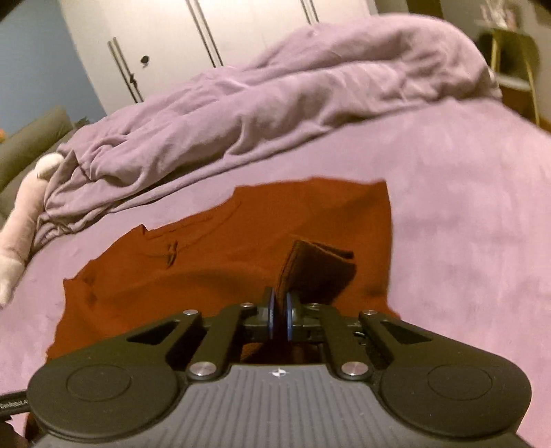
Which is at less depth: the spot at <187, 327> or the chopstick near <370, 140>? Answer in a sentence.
I'd need a view that shows the chopstick, and this one doesn't.
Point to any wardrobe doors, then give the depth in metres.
<206, 38>, 1.50 m
